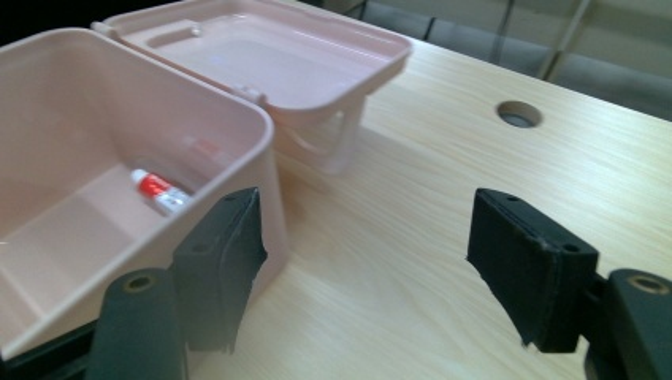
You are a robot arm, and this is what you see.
In this photo, of the tube @ (160, 190) and the point at (265, 347), the one closer to the camera is the point at (265, 347).
Looking through the camera, the point at (106, 160) is about 32.0 cm away.
Between the point at (78, 78) and the point at (538, 269), the one that lies farther from the camera is the point at (78, 78).
Along the camera's viewing axis, the point at (435, 233) is 27.8 cm out.
The camera is separated from the point at (282, 187) by 31.2 cm.
Measured point to point, the tube @ (160, 190) and the point at (538, 269) are 28.4 cm apart.
The distance of the point at (106, 160) from the point at (282, 187) is about 16.8 cm.
Looking through the camera, the point at (149, 288) is about 6.3 cm away.
